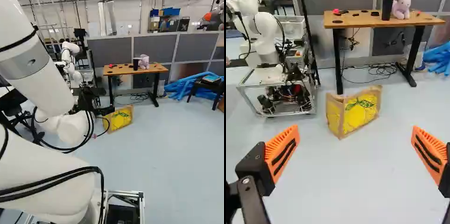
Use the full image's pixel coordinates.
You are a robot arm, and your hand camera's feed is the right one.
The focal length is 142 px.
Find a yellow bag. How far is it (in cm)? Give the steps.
Position in the image: (361, 108)
Endpoints: (326, 117), (379, 109)
Span in the image = sqrt((379 - 326)**2 + (117 - 109)**2) = 54 px
True span ~ 46.7 cm
Distance from the camera = focal length * true span / span in the image = 142 * 46.7 / 54 = 122.8 cm
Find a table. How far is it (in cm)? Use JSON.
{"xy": [349, 22], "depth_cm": 116.6}
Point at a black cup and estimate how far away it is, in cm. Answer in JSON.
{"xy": [386, 8], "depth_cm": 116.7}
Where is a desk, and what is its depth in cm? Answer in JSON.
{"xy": [361, 22], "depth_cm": 116.7}
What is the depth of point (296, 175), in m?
0.936
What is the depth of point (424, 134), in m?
0.154
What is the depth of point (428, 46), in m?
2.076
